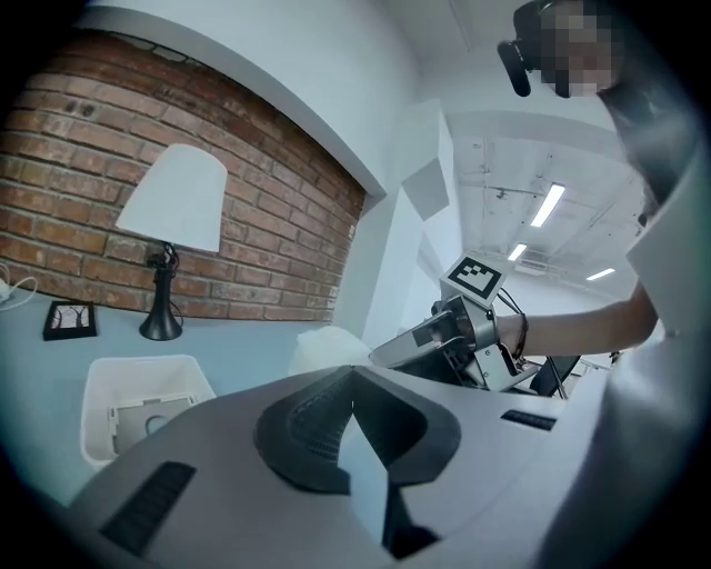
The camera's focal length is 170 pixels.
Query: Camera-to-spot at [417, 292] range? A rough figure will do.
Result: 198 cm.
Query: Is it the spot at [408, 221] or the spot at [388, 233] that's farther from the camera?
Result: The spot at [408, 221].
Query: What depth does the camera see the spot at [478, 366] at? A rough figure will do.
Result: 14 cm.
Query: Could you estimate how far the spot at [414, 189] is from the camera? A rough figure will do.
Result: 77 cm.
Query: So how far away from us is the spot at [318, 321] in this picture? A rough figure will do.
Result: 76 cm.
